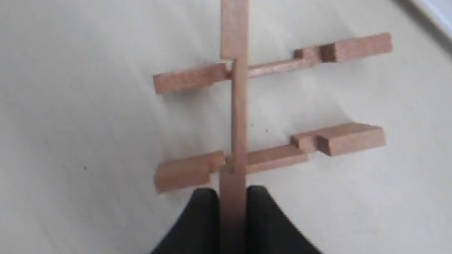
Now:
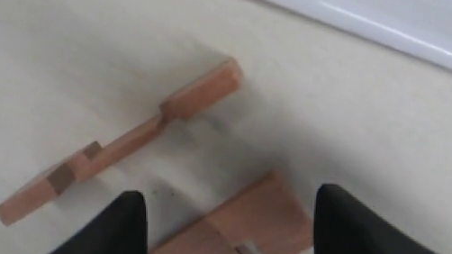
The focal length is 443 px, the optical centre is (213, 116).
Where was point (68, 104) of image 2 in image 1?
[216, 19]
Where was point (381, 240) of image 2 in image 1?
on the gripper
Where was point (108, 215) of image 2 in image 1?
on the gripper
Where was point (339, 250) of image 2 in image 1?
on the gripper
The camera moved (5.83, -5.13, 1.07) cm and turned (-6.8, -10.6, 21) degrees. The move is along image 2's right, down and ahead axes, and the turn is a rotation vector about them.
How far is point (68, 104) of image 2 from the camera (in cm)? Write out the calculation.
Match in image 1: (216, 19)
Lens distortion: small
Without the rotation = (216, 19) rotated by (6.8, 10.6, -21) degrees = (252, -48)
Shift in x = 252 - 68 = 184 px
Pixels from centre = 252 - 213 = 39 px
Depth = (focal length * move right - pixels from centre * move ahead) / shift = (443 * 5.83 - 39 * 1.07) / 184 = (2582.69 - 41.73) / 184 = 2540.96 / 184 = 13.8 cm
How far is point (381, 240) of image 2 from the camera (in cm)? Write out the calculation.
Match in image 1: it moves with the camera, so can't triangulate
Depth by eye ~ 8.6 cm
